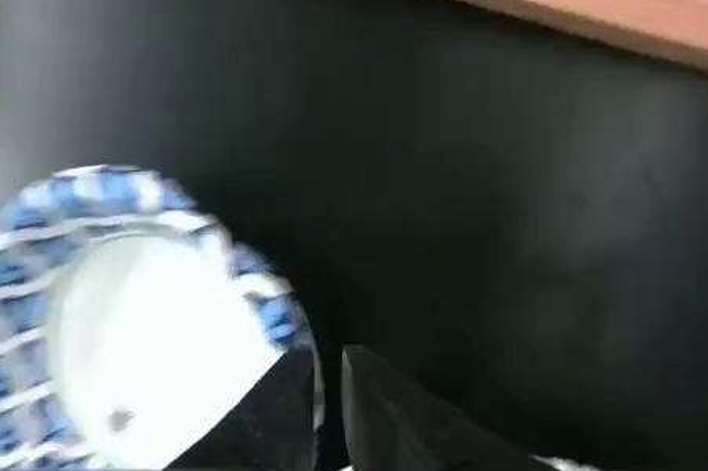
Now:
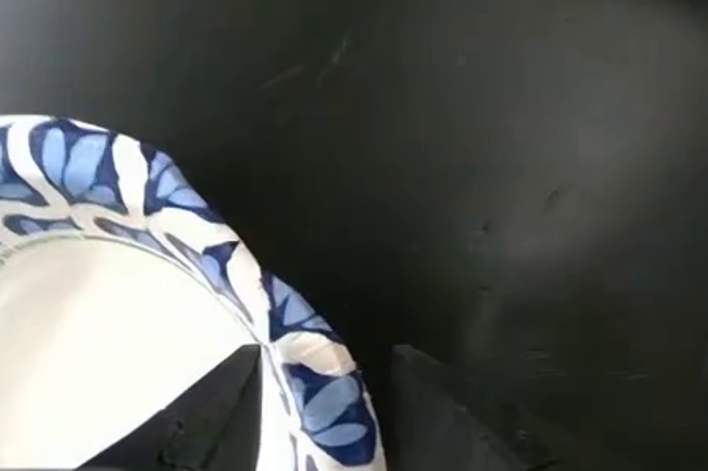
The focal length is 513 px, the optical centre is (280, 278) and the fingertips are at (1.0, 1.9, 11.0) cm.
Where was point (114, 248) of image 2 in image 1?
[145, 239]
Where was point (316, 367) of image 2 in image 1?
[265, 292]
